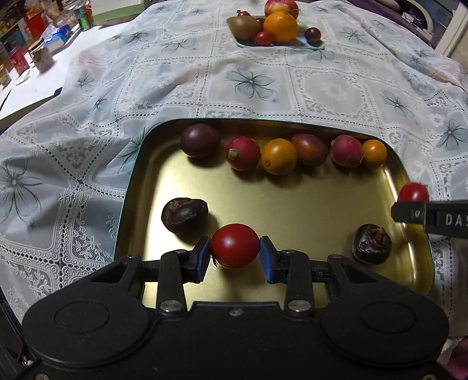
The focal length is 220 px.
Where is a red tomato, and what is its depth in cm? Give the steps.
Position in the image: (235, 245)
Opposite edges: (215, 259), (255, 232)
Size in the image = sqrt((255 - 215)**2 + (259 - 232)**2) = 48 px
Real size ~ 3.3 cm
Distance from the camera = focal length * real size / size in the image = 220 * 3.3 / 48 = 15.1 cm
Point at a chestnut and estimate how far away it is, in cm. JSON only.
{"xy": [185, 215], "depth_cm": 17.4}
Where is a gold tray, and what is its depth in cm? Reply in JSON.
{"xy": [307, 210], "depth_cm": 21.9}
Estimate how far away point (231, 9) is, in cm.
44.0
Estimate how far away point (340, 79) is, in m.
0.307
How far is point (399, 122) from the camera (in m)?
0.267
